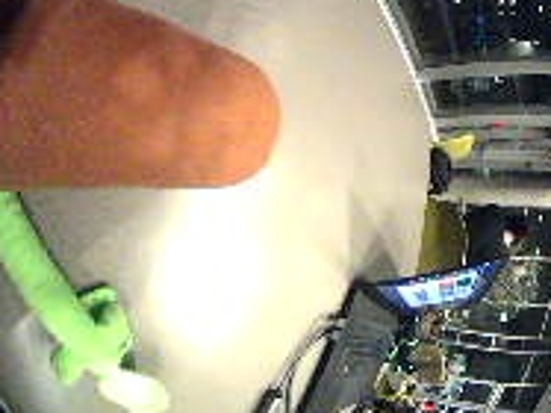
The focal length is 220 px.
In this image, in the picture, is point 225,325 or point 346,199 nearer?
point 225,325

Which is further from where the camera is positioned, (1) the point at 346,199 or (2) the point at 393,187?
(2) the point at 393,187

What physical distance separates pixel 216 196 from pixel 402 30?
2.27 meters

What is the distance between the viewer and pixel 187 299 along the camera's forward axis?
0.533ft

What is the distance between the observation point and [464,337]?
11.529 ft

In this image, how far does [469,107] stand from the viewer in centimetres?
202.7

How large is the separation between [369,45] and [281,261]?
0.37 m

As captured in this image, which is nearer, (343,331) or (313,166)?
(313,166)

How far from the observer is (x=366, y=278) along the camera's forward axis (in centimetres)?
37.4

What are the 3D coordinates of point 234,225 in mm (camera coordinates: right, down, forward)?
(-34, 16, 186)

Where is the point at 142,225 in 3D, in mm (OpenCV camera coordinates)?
(-87, 14, 138)

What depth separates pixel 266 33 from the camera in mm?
172

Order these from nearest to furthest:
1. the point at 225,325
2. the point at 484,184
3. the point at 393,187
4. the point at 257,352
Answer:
the point at 225,325
the point at 257,352
the point at 393,187
the point at 484,184

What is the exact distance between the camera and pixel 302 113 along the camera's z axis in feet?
0.72

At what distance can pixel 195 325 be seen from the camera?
16.8 centimetres

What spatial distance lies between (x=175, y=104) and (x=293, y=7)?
8.48 inches

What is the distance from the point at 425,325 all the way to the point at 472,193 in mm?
3430

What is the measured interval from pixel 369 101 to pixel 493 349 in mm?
6435

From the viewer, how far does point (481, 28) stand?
152.3cm

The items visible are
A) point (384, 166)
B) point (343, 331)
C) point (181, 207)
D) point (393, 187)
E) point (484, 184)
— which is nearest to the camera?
point (181, 207)

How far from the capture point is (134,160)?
0.07m

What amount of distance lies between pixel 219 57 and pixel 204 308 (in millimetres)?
172

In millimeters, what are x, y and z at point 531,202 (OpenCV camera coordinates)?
(4324, 83, 2136)
